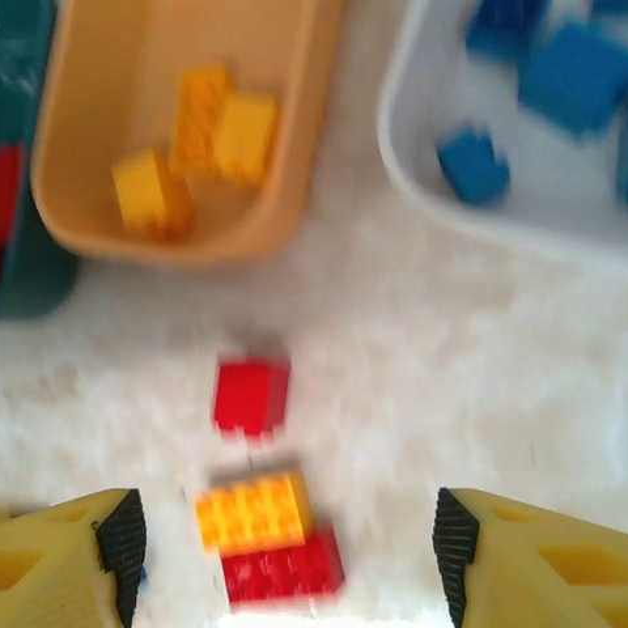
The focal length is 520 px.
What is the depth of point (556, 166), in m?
0.254
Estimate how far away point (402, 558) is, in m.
0.269
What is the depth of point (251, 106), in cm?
28.6
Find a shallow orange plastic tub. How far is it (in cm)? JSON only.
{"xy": [105, 79], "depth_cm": 33.3}
